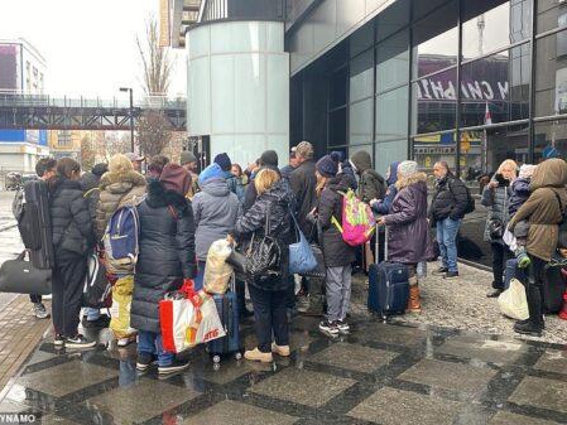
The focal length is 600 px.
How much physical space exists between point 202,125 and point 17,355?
52.9ft

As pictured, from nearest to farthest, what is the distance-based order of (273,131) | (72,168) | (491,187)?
(72,168)
(491,187)
(273,131)

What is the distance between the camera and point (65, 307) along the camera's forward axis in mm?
5879

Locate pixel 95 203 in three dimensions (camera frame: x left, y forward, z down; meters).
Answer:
(1.99, 6.30, -0.09)

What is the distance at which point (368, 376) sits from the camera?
5001 millimetres

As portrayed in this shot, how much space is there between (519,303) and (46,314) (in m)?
5.45

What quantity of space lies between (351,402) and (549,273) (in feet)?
10.8

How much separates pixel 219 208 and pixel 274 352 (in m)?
1.53

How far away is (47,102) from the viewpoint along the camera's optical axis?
50.7m

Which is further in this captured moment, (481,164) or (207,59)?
(207,59)

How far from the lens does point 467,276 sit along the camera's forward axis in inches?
366

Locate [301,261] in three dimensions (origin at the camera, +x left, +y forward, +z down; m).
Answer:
(-0.16, 5.47, 0.45)

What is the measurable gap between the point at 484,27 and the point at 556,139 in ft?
9.58

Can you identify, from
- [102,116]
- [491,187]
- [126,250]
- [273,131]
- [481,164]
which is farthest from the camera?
[102,116]

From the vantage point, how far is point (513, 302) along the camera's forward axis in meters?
6.53

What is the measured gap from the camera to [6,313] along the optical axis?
749cm

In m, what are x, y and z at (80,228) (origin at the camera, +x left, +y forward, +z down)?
(1.94, 5.70, 0.16)

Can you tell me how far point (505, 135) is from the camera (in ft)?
30.5

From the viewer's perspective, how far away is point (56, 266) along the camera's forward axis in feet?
18.9

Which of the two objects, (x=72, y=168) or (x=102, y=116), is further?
(x=102, y=116)

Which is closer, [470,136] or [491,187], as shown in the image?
[491,187]

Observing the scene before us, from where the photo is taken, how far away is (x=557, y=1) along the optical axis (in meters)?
8.19

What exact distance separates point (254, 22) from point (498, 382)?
17431mm
